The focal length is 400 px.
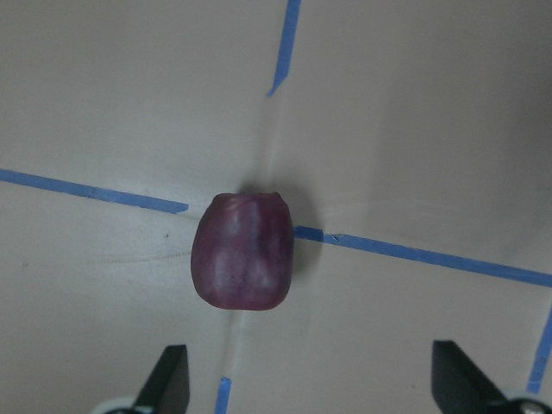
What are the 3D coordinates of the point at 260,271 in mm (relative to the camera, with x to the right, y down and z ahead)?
(-14, 45, 268)

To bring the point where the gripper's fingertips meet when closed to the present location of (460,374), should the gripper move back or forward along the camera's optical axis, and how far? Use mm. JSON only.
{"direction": "back", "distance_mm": 37}

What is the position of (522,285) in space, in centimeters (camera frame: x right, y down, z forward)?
(18.8, 6.4, 30.9)

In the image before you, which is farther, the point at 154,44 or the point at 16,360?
the point at 16,360

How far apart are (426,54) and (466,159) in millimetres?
83

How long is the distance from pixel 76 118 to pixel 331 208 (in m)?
0.216

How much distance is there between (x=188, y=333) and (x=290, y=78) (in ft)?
0.732

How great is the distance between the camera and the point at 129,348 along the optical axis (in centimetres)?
34.0

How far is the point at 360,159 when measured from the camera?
0.306 m

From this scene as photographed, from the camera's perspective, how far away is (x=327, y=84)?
300 mm

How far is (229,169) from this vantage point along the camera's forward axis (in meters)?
0.315

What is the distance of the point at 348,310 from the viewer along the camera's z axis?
32.2cm

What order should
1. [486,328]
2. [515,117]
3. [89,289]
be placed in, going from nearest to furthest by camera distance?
[515,117] < [486,328] < [89,289]

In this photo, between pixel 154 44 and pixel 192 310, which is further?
pixel 192 310

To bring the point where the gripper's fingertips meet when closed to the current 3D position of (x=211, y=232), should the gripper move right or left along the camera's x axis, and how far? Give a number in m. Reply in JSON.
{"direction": "left", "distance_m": 0.058}

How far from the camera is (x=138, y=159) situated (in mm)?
319

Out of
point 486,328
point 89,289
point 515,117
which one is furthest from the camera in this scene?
point 89,289

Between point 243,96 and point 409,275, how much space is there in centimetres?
19.1

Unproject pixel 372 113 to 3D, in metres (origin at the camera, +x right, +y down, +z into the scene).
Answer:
(0.069, -0.069, 0.301)

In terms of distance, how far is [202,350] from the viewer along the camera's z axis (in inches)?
13.23

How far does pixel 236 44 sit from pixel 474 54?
0.176m

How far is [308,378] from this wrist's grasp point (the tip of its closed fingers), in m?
0.193

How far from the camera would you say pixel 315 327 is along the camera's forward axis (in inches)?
12.85

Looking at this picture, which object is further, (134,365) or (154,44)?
(134,365)

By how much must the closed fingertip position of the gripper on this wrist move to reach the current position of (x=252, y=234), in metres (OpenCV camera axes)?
(-0.030, -0.040, 0.108)

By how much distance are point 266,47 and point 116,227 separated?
0.187 meters

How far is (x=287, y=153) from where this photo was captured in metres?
0.310
